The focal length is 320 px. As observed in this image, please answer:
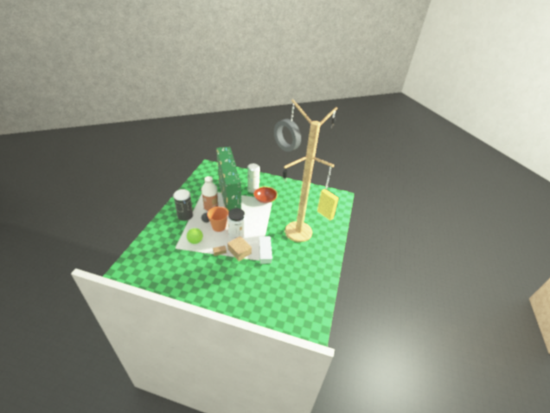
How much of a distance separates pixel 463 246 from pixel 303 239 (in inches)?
68.31

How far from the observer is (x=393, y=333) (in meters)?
1.860

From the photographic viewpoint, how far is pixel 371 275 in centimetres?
216.5

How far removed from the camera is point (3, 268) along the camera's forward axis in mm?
2022

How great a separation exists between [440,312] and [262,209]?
136.8 cm

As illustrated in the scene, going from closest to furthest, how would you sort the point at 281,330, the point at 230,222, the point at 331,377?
the point at 281,330 < the point at 230,222 < the point at 331,377

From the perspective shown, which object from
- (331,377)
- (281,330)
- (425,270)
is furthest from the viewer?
(425,270)

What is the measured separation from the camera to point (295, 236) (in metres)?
1.301

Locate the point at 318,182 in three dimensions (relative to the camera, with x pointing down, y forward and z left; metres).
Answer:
(-0.220, 2.929, -0.396)

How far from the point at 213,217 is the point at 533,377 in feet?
6.201

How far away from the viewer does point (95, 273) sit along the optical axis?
2041 mm

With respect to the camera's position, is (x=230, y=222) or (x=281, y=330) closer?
(x=281, y=330)

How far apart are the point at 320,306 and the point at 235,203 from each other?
0.525 metres

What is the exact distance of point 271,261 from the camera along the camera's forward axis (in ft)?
3.933

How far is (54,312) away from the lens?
182.3 centimetres

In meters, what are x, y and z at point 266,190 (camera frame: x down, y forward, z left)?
(-0.077, 1.510, 0.039)

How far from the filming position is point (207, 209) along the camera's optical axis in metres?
1.373

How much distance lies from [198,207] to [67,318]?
110.5 cm

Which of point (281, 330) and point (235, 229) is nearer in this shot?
point (281, 330)

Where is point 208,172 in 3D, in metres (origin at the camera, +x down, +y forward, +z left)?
(-0.169, 1.618, 0.332)

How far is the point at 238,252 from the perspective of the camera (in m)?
1.187

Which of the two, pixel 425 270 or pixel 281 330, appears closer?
pixel 281 330

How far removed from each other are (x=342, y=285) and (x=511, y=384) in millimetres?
987
